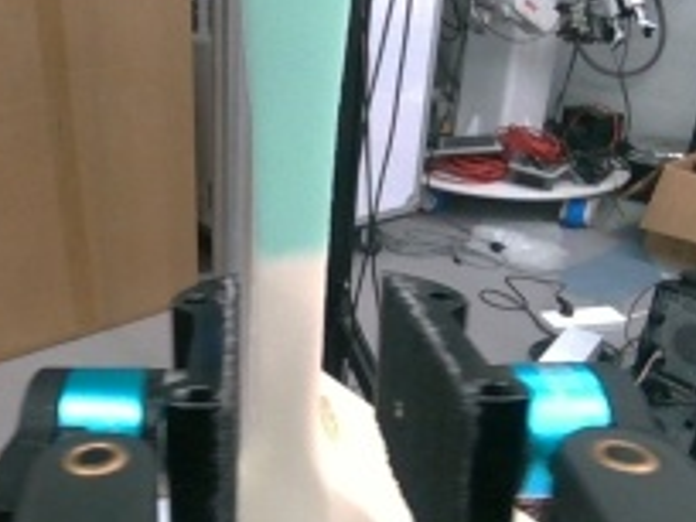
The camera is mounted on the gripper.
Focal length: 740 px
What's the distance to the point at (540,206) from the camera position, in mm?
3047 millimeters
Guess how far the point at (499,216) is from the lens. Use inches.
114.9 inches
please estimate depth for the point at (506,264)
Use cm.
250.0 centimeters
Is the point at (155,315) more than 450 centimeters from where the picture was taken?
no
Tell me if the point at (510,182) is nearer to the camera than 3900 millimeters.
yes
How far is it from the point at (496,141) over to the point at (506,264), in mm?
669 millimeters
